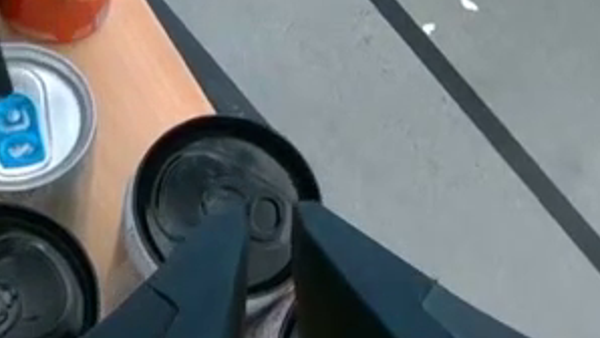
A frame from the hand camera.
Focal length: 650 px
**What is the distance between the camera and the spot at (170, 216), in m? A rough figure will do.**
0.2 metres

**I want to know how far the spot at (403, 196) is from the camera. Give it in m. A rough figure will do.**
1.6 metres

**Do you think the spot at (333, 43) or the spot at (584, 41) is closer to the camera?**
the spot at (333, 43)

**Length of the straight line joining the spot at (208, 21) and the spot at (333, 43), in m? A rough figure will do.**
0.3 metres

